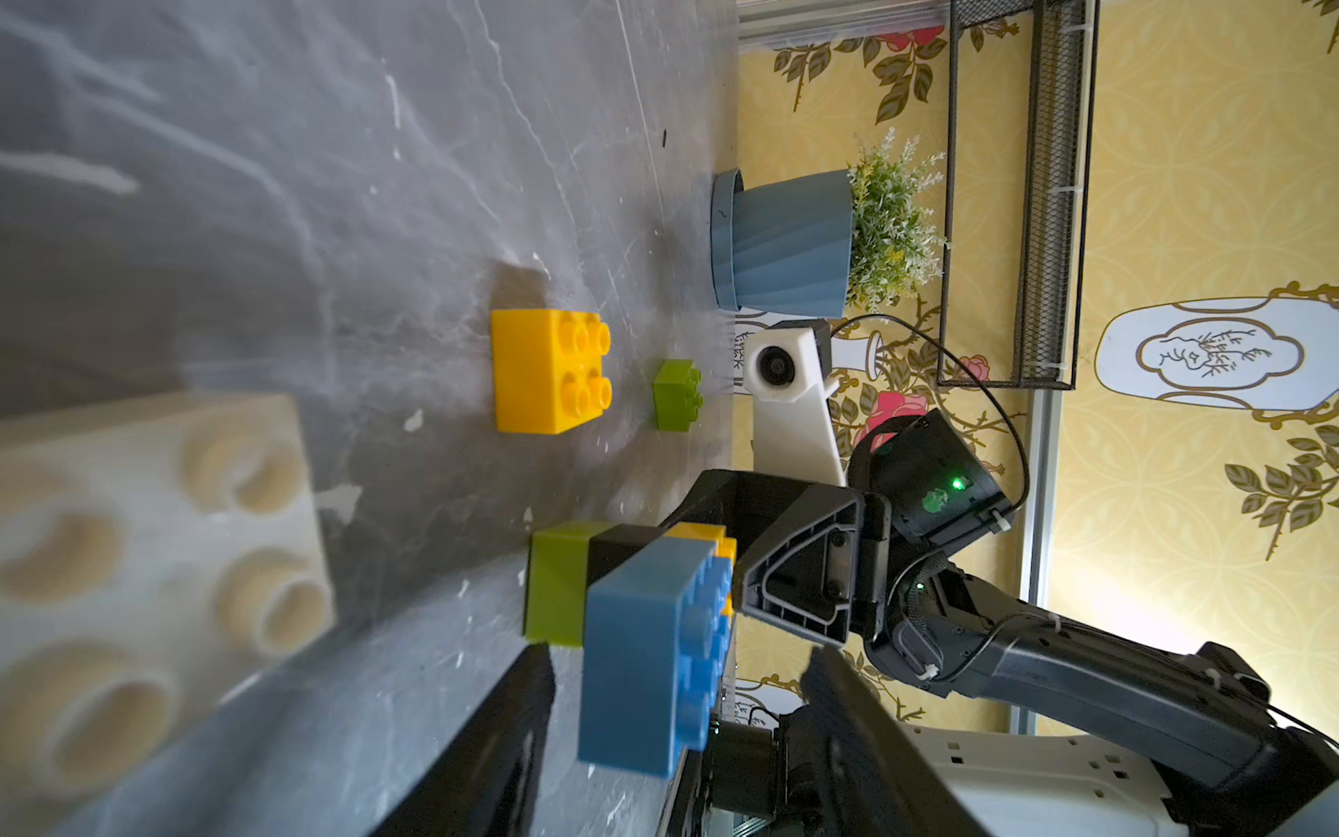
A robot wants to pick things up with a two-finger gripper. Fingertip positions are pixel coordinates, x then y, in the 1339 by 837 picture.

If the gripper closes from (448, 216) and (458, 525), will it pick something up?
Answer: No

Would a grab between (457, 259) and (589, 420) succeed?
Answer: Yes

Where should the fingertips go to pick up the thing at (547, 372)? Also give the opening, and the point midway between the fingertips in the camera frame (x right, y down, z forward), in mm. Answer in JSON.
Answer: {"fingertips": [[540, 282], [552, 447]], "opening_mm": 48, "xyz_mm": [-39, -12, 144]}

